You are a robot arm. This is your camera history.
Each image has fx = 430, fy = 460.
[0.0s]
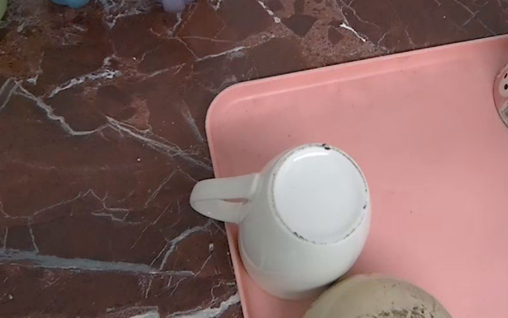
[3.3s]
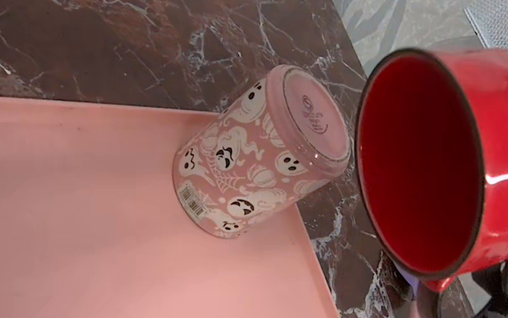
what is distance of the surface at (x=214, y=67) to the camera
About 45.5cm
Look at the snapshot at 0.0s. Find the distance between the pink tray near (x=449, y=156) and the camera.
About 34.3cm
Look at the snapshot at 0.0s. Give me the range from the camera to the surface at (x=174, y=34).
About 37.9cm
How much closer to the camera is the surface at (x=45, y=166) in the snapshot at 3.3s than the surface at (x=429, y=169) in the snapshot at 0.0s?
5.6cm
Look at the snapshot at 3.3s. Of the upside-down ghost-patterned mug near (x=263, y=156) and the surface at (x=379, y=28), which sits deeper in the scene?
The surface at (x=379, y=28)
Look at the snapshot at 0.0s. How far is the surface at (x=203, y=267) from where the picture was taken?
About 30.9cm
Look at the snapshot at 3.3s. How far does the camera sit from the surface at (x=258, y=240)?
About 38.1cm
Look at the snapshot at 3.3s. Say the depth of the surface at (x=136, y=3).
About 41.5cm
